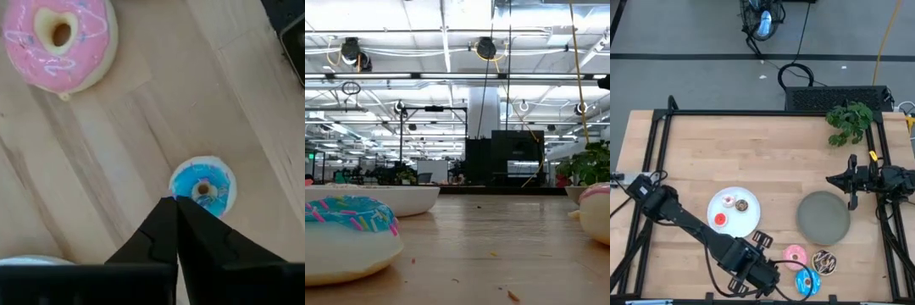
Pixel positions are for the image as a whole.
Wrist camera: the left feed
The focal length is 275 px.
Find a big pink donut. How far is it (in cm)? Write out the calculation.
Position in the image: (61, 41)
Edge pixels: (6, 49), (115, 49)
Size in the image = 115 − 6 = 109 px
True size ≈ 7.9 cm
Distance = focal length × true size / size in the image = 275 × 7.9 / 109 = 19.9 cm
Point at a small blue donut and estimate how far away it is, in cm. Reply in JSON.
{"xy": [203, 186], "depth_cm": 19.9}
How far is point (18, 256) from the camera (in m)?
0.242
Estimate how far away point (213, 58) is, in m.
0.205
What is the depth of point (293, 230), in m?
0.210
